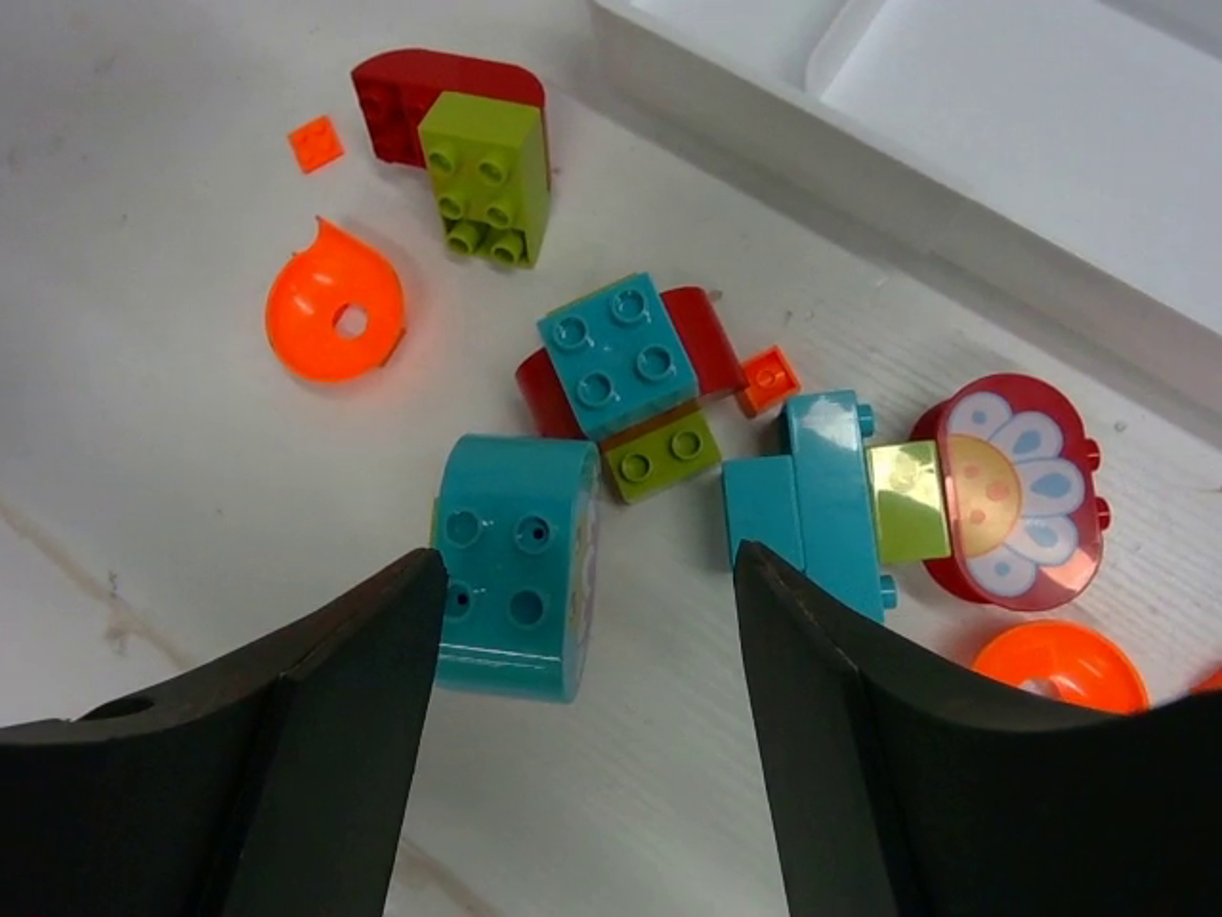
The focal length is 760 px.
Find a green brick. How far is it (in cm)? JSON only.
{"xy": [905, 472], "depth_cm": 20.2}
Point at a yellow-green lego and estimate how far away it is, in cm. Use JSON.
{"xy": [485, 151], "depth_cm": 21.7}
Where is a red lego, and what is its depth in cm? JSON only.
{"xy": [690, 306], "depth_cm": 21.3}
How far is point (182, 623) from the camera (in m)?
0.255
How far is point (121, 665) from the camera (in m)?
0.255
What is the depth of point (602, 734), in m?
0.234
